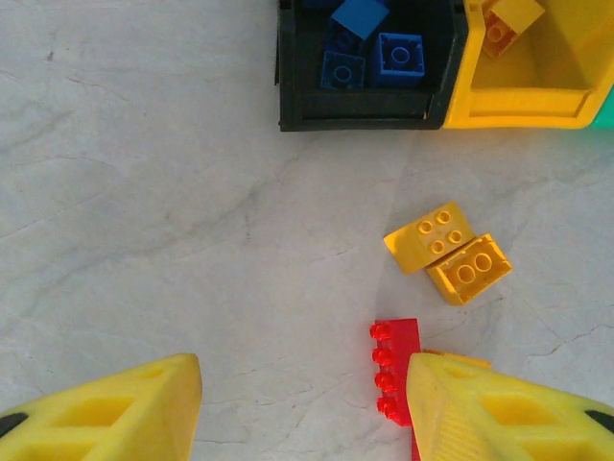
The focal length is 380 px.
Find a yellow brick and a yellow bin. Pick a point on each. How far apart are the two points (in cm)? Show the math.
Yellow brick: at (442, 230), depth ≈ 26.9 cm
Yellow bin: at (553, 79), depth ≈ 31.2 cm
Difference across the image ≈ 16.8 cm
Depth difference = 31.2 − 26.9 = 4.3 cm
Straight-line distance = √(difference across the image² + depth difference²) = √(16.8² + 4.3²) = 17.3 cm
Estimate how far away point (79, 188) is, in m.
0.267
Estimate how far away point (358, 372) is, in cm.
26.0
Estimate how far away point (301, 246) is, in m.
0.275
